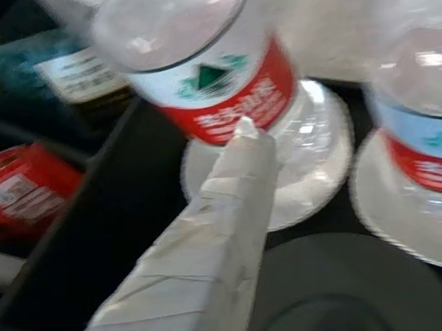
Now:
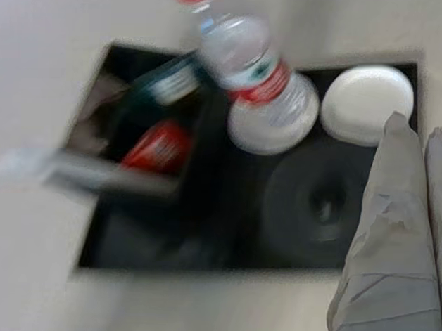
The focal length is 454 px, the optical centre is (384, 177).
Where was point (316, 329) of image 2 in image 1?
out of view
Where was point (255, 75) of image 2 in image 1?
[195, 83]
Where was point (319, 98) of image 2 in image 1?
[354, 143]
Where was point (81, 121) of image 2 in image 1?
out of view
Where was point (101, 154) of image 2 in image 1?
out of view
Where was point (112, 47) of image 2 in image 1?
out of view
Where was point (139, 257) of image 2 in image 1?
out of view
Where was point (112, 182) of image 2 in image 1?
out of view
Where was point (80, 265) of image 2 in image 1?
out of view
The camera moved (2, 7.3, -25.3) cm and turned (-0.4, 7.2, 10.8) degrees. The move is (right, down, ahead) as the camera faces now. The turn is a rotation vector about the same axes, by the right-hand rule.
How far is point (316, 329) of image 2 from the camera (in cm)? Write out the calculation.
Match in image 1: out of view, so can't triangulate
Depth ≈ 41.0 cm
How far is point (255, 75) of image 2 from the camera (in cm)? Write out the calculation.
Match in image 1: (195, 83)
Lens distortion: small
Corrected for the turn = (195, 83) rotated by (0.4, -7.2, -10.8) degrees = (108, 119)
Disparity in x = 108 - 255 = -147 px
Pixels from centre = 108 - 384 = -276 px
Depth = (focal length · move right - pixels from centre · move ahead) / disparity = (454 · 2 - (-276) · (-25.3)) / (-147) = (908 - 6982.8) / (-147) = -6074.8 / (-147) = 41.3 cm
